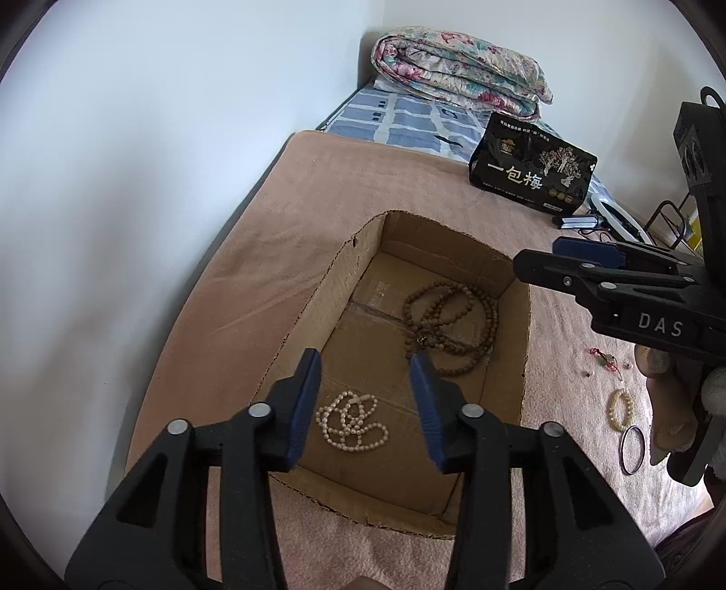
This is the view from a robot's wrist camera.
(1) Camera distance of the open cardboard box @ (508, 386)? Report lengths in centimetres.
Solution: 20.0 centimetres or so.
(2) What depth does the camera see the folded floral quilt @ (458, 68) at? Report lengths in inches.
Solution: The camera is 30.5 inches from the folded floral quilt @ (458, 68).
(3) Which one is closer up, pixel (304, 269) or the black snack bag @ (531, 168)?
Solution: Pixel (304, 269), it seems.
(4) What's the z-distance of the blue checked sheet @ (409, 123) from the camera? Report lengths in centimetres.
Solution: Maybe 67.4 centimetres.
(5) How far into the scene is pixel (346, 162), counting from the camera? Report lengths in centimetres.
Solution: 45.1 centimetres from the camera.
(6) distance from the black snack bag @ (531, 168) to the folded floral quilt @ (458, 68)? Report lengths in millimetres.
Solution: I get 718 millimetres.
